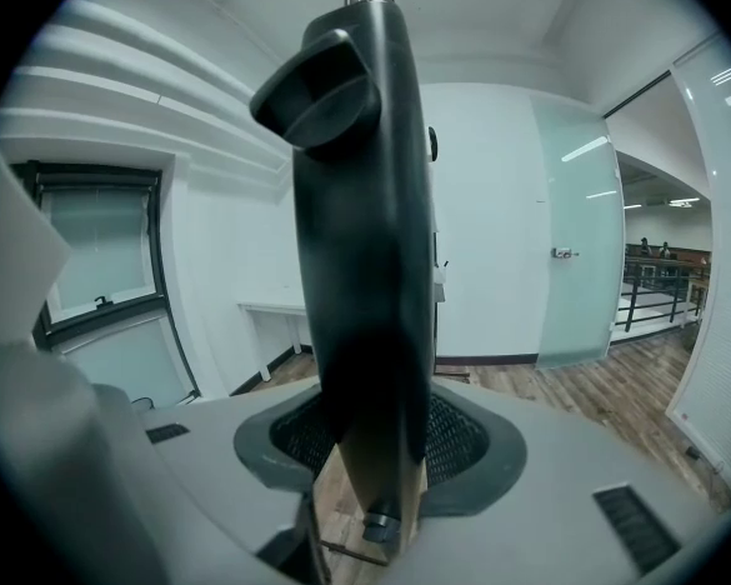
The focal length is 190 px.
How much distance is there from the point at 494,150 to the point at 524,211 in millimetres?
545

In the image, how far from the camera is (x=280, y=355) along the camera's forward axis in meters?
1.90

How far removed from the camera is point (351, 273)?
0.190ft

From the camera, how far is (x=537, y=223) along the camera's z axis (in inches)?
42.68

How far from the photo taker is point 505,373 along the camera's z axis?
4.420 ft

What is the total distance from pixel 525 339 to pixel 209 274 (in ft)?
8.52

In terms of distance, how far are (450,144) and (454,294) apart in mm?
1233

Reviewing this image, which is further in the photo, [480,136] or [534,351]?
[534,351]

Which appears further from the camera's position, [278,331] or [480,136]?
[278,331]

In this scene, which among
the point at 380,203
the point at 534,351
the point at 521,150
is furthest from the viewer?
the point at 534,351

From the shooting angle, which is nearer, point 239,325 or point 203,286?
point 203,286

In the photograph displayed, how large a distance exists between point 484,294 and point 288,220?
6.396 feet

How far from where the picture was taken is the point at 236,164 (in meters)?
1.24

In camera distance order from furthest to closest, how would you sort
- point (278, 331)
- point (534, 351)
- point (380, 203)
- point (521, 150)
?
point (278, 331), point (534, 351), point (521, 150), point (380, 203)

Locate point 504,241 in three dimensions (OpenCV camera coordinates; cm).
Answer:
(107.5, -38.7, 121.9)

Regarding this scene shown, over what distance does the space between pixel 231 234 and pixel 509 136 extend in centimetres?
237.4

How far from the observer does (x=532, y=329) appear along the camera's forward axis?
50.59 inches

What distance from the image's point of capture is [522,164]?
1007 millimetres

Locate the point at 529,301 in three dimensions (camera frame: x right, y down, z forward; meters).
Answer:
(1.350, 0.093, 1.248)

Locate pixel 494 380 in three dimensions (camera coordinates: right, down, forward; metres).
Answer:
(1.052, 0.747, 1.294)

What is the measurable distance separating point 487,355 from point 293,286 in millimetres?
1971

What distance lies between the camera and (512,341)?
1374 millimetres

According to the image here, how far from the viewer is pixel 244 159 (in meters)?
1.27
